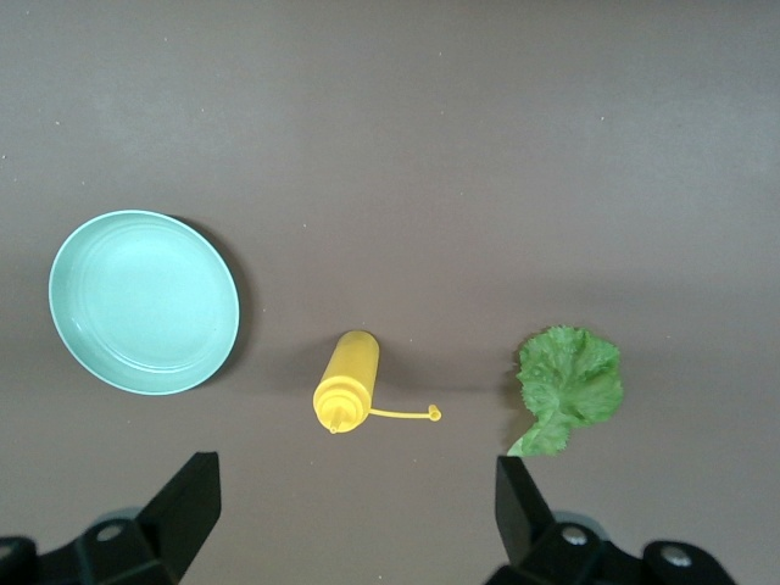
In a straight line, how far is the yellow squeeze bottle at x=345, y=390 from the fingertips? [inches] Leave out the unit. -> 8.3
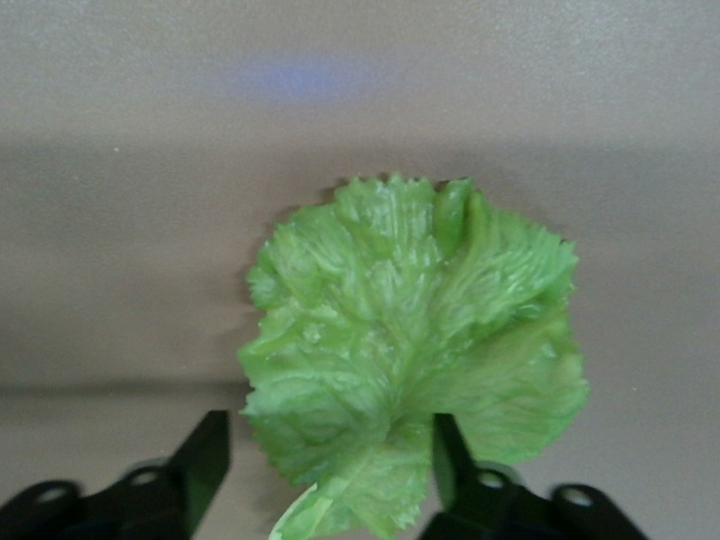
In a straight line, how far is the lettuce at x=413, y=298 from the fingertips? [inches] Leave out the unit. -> 2.4
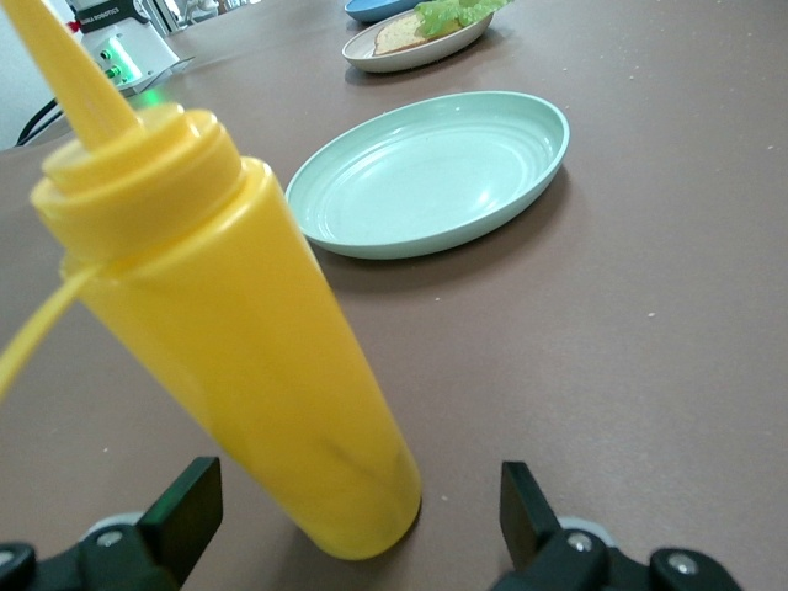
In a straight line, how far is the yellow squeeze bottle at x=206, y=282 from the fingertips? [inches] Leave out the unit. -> 4.1
